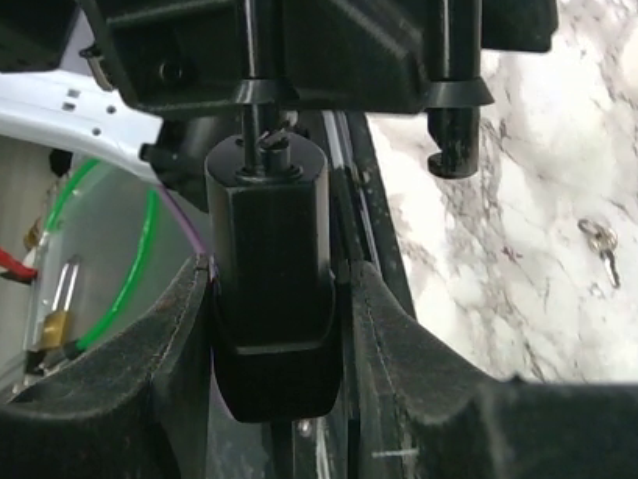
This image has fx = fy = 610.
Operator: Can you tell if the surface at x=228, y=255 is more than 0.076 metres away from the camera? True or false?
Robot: True.
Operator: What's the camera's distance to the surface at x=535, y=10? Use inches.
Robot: 4.6 inches.
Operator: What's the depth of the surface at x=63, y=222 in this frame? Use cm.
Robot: 89.0 centimetres.
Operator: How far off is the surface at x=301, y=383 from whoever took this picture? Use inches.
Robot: 4.8 inches.
